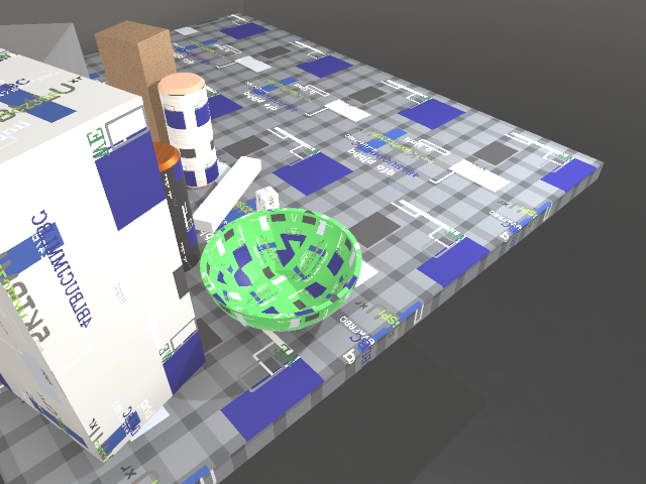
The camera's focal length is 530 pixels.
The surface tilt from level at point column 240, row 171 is 0°.
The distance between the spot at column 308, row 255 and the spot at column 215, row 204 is 14 centimetres.
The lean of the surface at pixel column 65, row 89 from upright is 90°.
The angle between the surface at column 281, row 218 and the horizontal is 78°.
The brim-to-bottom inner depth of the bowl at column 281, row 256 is 5 centimetres.
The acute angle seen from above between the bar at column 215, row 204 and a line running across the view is 72°.
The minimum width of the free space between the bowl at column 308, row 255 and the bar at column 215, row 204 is 7 centimetres.
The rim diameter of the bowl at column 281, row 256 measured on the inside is 14 centimetres.
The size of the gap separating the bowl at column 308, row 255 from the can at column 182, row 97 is 15 centimetres.
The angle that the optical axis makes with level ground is 41°.
